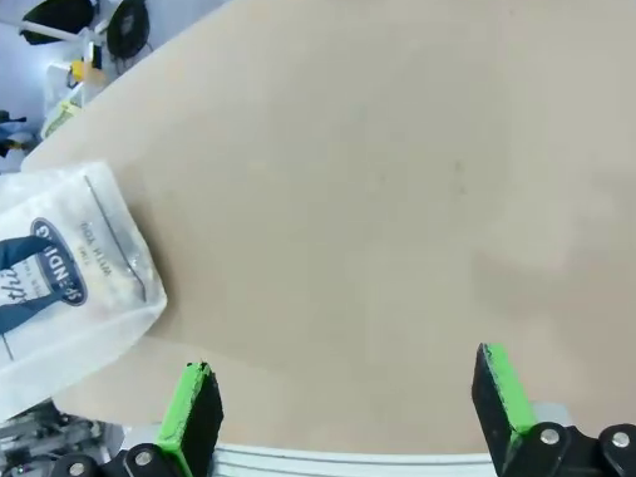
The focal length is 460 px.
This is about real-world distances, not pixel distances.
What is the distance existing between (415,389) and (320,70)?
0.334m

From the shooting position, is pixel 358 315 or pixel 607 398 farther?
pixel 358 315

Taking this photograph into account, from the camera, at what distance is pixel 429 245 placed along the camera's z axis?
0.391 metres

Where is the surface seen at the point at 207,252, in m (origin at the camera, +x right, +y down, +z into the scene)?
(-0.139, 0.018, 0.561)

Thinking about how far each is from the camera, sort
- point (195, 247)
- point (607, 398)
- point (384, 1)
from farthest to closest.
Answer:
point (195, 247), point (384, 1), point (607, 398)

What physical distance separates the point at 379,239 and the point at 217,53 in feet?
1.054

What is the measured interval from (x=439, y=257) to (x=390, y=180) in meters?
0.086

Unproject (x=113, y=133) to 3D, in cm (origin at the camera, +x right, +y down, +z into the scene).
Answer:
(-33.6, -17.0, 68.3)

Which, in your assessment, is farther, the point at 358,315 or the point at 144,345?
the point at 144,345

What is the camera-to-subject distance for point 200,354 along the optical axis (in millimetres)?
573

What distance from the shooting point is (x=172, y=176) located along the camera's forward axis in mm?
596

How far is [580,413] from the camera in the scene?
30.5cm

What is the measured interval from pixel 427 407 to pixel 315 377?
0.415 feet

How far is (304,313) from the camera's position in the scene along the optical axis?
1.551ft

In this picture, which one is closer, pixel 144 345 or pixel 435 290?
pixel 435 290

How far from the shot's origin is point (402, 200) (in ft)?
1.339

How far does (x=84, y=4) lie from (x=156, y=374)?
8.657ft

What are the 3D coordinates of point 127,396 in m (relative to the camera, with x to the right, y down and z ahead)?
(-0.319, 0.262, 0.684)

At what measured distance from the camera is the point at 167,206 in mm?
604

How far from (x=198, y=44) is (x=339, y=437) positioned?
51.3cm

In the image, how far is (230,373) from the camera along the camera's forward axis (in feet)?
1.766

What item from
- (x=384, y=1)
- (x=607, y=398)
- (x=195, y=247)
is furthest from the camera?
(x=195, y=247)

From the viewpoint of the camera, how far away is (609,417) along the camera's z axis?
0.290 meters
